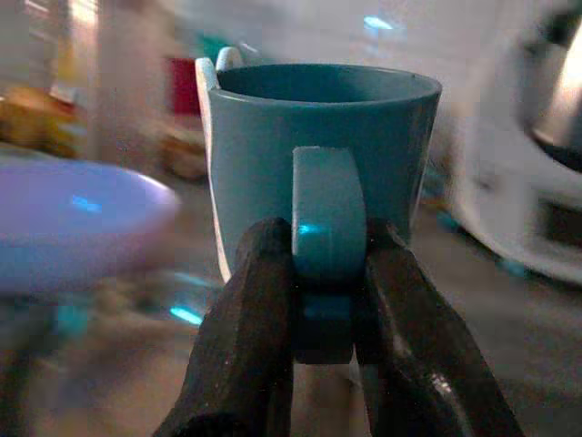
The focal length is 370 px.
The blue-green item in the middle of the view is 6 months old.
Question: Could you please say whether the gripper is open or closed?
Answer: The gripper is closed on the mug's handle.

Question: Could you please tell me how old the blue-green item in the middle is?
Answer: It is 6 months old.

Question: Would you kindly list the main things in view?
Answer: Teal mug, purple bowl-like item, white appliance, dark gripper fingers

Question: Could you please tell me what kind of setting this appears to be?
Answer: A cluttered kitchen counter

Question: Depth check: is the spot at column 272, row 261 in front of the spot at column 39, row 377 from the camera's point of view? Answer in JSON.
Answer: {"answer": true}

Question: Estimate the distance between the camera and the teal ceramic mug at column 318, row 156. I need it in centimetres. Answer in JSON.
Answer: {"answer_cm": 9.1}

